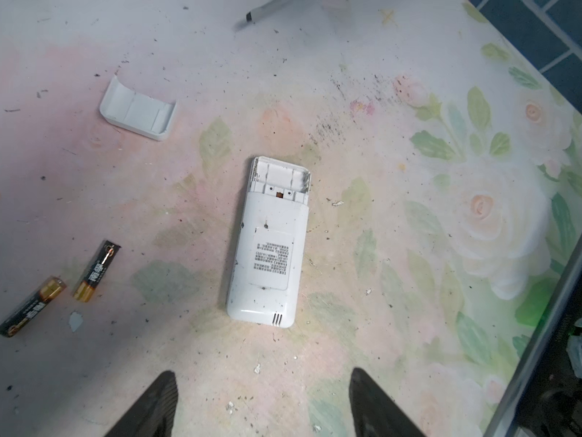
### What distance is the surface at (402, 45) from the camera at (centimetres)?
Around 31.2 cm.

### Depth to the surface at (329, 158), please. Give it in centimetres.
It's 24.7 cm away.

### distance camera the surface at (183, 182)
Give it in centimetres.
Estimated at 20.1 cm.

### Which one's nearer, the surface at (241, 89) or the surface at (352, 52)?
The surface at (241, 89) is closer to the camera.

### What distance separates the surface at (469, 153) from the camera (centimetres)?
29.9 cm or so.

